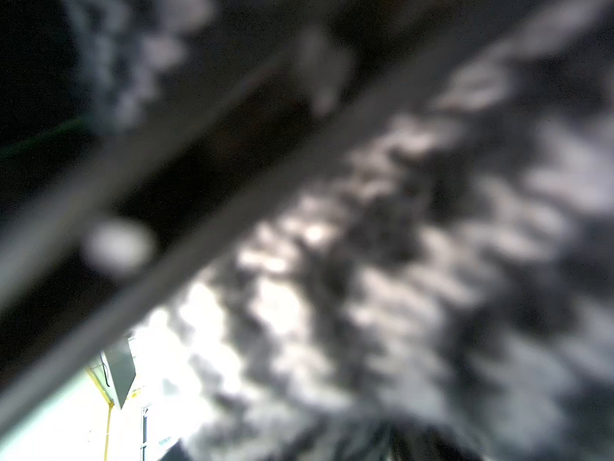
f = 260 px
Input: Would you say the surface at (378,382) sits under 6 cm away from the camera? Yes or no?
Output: yes
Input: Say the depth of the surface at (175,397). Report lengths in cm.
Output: roughly 5 cm
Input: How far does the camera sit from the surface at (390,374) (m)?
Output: roughly 0.04 m
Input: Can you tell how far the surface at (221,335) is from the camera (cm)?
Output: roughly 4 cm
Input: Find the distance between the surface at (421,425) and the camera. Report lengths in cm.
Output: roughly 4 cm
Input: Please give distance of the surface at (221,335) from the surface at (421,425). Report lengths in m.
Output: roughly 0.03 m
